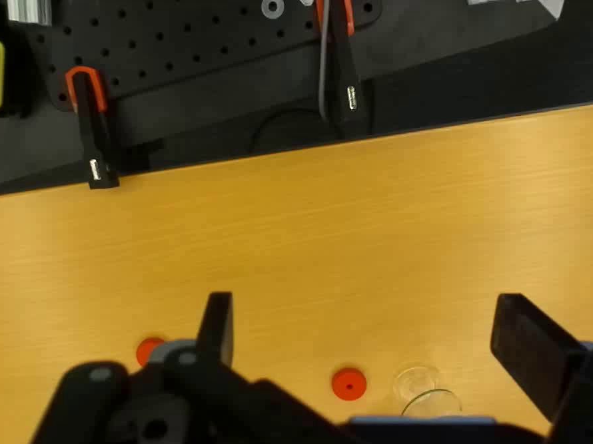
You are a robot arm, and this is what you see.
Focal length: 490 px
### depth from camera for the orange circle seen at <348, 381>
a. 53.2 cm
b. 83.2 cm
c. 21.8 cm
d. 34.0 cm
a

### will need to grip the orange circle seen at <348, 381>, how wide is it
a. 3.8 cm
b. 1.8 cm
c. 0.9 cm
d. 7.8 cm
a

